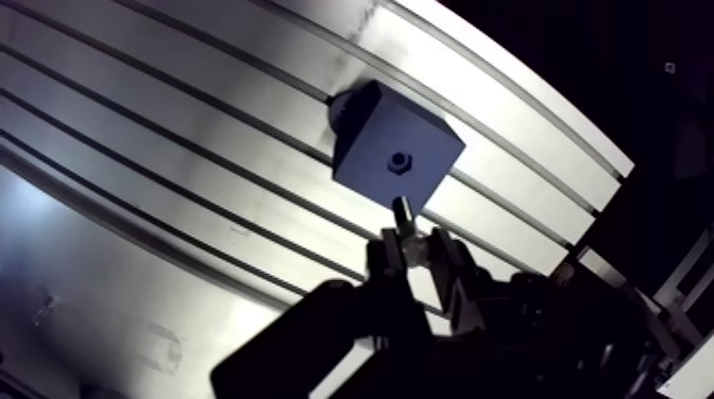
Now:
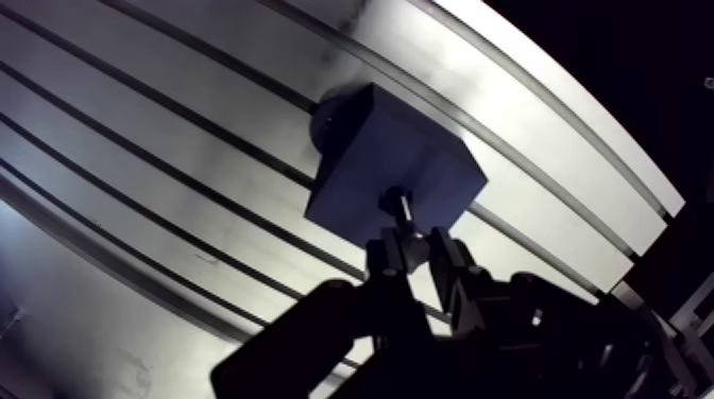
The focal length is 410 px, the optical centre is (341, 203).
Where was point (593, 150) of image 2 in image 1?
[550, 124]
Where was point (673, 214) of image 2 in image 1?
[624, 175]
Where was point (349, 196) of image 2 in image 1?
[365, 162]
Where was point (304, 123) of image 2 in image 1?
[322, 112]
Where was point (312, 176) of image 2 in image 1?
[330, 155]
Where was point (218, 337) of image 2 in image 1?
[251, 303]
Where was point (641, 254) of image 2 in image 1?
[600, 209]
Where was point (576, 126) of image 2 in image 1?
[535, 106]
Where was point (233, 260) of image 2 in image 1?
[265, 231]
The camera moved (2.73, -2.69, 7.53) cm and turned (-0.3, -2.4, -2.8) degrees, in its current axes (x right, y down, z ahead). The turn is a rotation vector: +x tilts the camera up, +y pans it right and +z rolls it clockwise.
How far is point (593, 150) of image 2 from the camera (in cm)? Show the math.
Same point in image 1: (550, 124)
Lens distortion: too large to triangulate
Estimated depth ~ 26.7 cm
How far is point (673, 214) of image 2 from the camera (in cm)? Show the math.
Same point in image 1: (624, 175)
Lens distortion: too large to triangulate
Estimated depth ~ 28.4 cm
